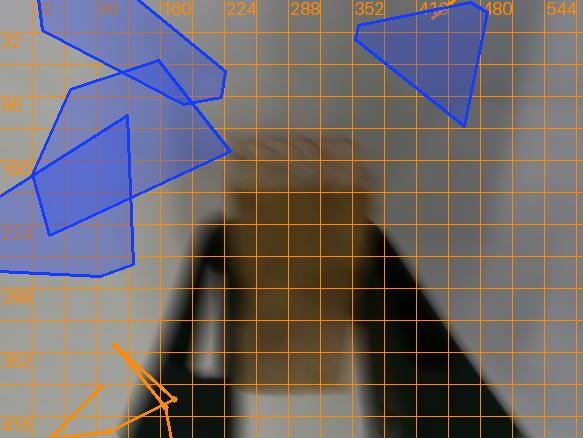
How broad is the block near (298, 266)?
30 millimeters
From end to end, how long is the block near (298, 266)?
68 millimeters
